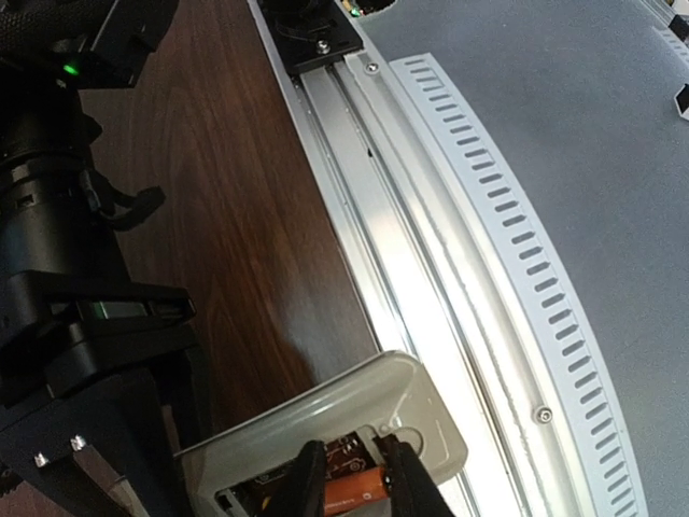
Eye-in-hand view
[INFO] true distance the spot at [593, 363] to the spot at [253, 81]: 0.330 metres
[INFO] distance from camera to the spot at [593, 363]: 0.187 metres
[INFO] the spot at [241, 417] depth estimate: 0.197 metres
[INFO] the spot at [504, 464] camera distance: 0.177 metres
